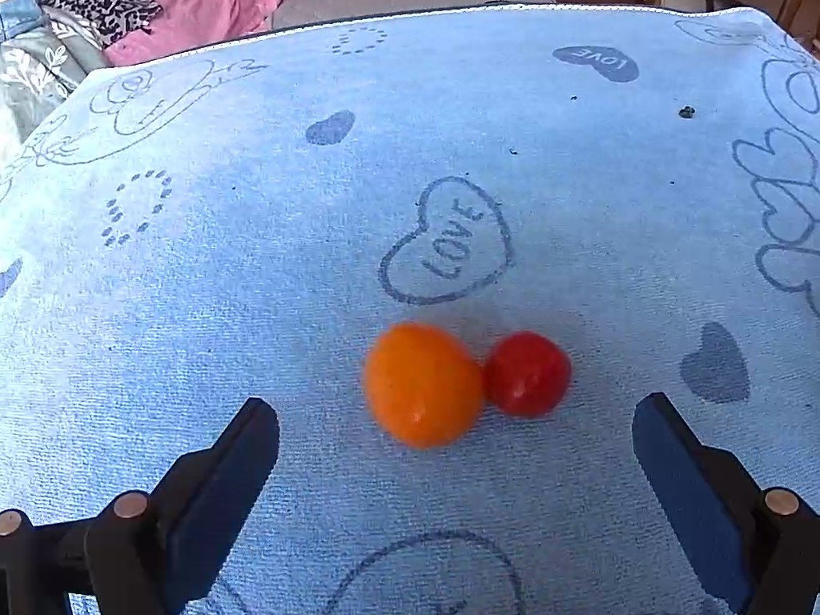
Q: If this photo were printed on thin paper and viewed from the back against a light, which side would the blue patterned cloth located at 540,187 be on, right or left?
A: left
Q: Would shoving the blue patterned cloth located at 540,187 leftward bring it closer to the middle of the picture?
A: yes
